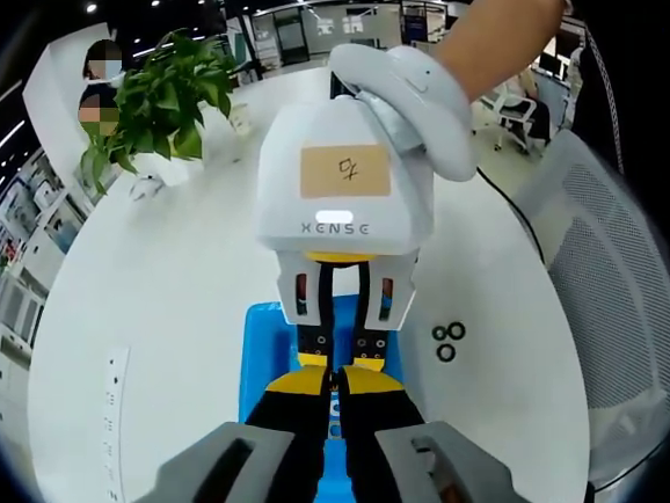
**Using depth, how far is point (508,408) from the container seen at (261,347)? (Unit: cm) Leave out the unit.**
24.1

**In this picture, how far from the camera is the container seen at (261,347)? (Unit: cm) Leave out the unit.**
19.8

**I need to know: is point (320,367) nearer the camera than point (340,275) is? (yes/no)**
yes

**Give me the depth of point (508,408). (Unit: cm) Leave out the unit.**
14.9

